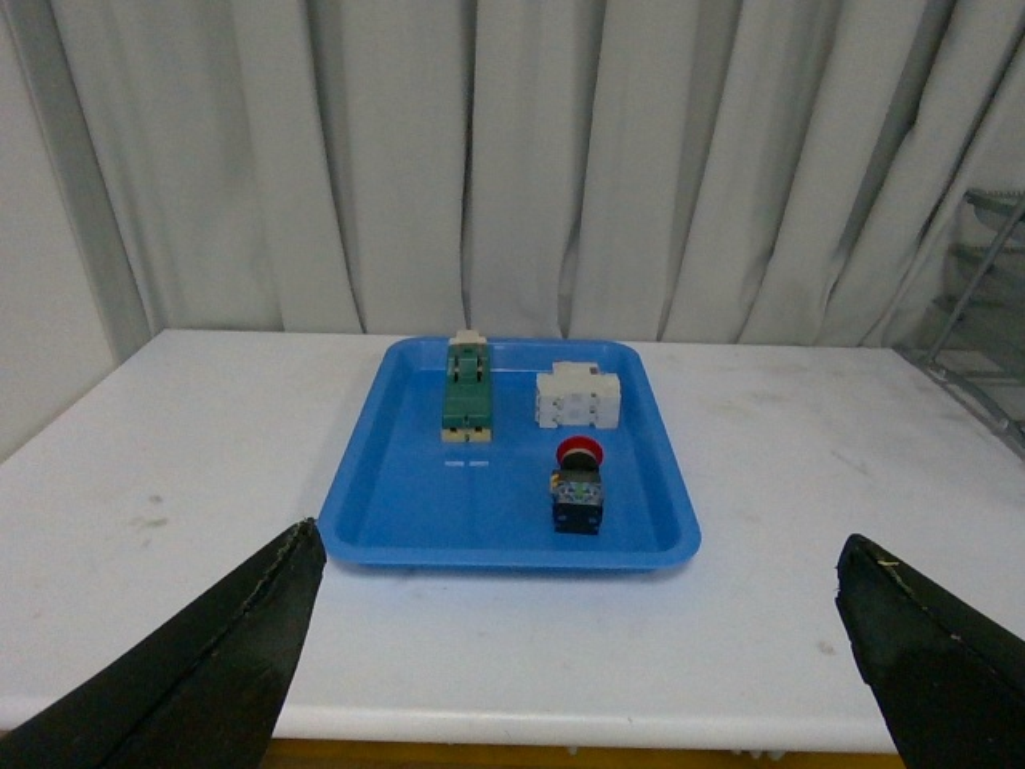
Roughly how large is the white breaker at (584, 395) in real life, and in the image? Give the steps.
Real span ≈ 7.6 cm
Edges: (537, 394), (620, 396)
Span in the image = √((620 - 537)² + (396 - 394)²) = 83 px
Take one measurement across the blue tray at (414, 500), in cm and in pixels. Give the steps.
Real span ≈ 26.0 cm
Edges: (346, 451), (672, 456)
Span in the image = √((672 - 346)² + (456 - 451)²) = 326 px
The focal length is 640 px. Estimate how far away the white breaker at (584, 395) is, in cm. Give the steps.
Distance = focal length × real span / span in the image = 640 × 7.6 / 83 = 58.6 cm
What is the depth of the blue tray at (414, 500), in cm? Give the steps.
Distance = focal length × real span / span in the image = 640 × 26.0 / 326 = 51.0 cm
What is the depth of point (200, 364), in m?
0.687
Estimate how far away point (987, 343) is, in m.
0.667
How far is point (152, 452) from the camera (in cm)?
55.4
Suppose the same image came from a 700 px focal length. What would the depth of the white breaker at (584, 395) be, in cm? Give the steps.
Distance = focal length × real span / span in the image = 700 × 7.6 / 83 = 64.1 cm
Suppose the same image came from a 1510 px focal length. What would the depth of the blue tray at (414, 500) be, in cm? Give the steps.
Distance = focal length × real span / span in the image = 1510 × 26.0 / 326 = 120.4 cm
